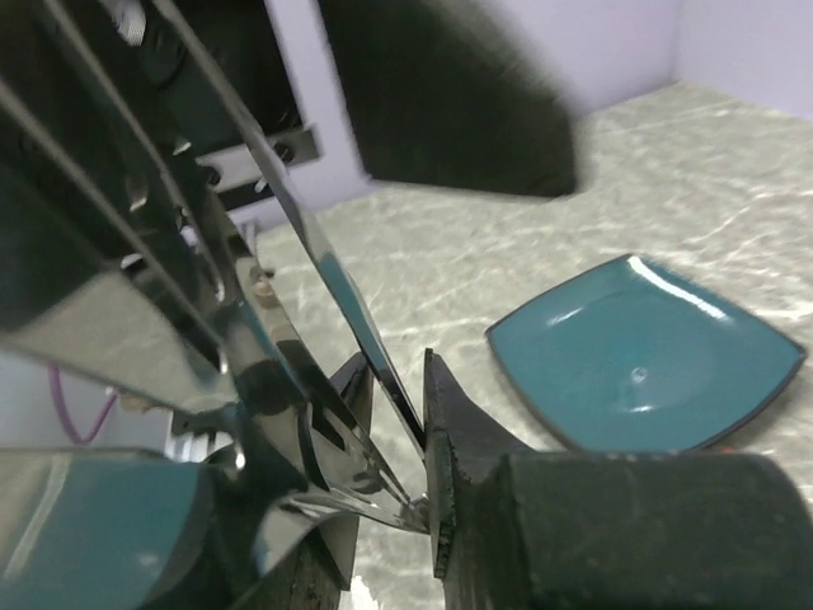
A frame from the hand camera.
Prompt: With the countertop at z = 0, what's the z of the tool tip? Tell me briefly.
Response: The tips are 22.1 cm up.

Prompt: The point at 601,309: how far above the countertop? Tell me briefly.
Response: It's 1.7 cm up.

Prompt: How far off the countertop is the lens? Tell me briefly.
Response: It's 32.7 cm up.

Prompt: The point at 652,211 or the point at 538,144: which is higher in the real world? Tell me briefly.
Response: It's the point at 538,144.

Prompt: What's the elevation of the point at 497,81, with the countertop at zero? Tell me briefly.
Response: Its height is 30.3 cm.

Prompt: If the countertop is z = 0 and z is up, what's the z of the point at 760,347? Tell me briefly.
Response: It's 2.2 cm up.

